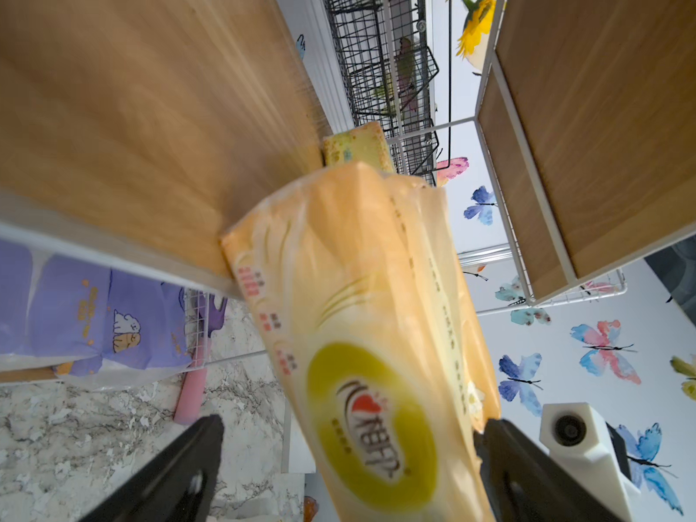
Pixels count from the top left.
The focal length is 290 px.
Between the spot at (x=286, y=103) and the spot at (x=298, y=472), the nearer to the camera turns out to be the spot at (x=286, y=103).
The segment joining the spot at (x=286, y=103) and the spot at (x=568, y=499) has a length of 178 millimetres.
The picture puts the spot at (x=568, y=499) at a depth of 60 millimetres.
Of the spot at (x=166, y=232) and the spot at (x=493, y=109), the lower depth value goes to the spot at (x=166, y=232).
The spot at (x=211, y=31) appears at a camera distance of 95 millimetres.
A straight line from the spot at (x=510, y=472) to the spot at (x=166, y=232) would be 104 millimetres long.
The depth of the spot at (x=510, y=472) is 77 millimetres.
